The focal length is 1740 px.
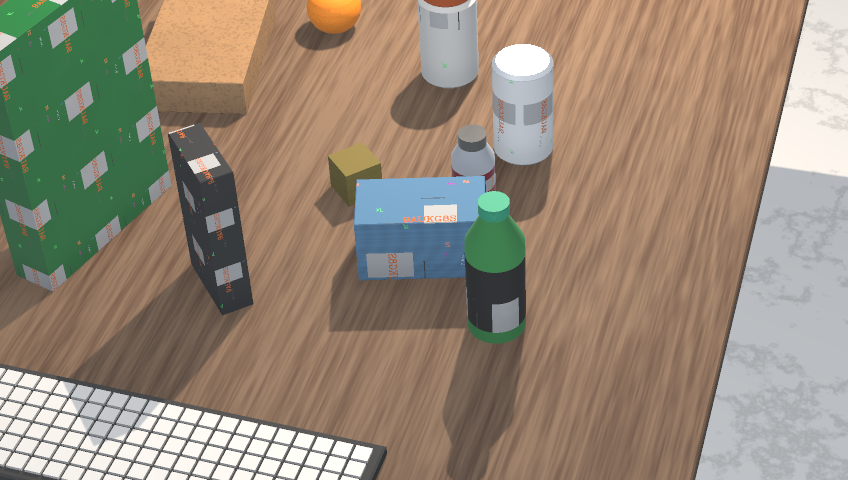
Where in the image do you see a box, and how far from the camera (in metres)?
[414, 226], 1.744 metres

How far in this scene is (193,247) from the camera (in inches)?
70.20

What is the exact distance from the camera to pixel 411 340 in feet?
5.67

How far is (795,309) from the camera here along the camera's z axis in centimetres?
259.1

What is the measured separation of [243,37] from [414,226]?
1.418 feet

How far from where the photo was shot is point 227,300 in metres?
1.75

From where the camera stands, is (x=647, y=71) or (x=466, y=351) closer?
(x=466, y=351)

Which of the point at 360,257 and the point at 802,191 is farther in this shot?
the point at 802,191

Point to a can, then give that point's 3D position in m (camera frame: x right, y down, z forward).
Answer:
(522, 104), at (0.105, -0.145, 1.861)

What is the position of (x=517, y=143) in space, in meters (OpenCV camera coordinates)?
(0.102, -0.105, 1.898)

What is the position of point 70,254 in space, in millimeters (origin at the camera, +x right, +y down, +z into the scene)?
(-366, 15, 1807)

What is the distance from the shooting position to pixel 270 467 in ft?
5.21

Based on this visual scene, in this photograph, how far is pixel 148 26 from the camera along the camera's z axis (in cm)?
215.8

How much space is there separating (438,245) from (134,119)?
13.75 inches

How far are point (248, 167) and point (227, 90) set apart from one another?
10.8cm

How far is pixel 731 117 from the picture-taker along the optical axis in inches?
77.53

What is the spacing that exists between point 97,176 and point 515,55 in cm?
46.0

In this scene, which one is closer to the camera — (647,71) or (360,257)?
(360,257)

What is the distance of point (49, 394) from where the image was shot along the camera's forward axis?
5.494 ft
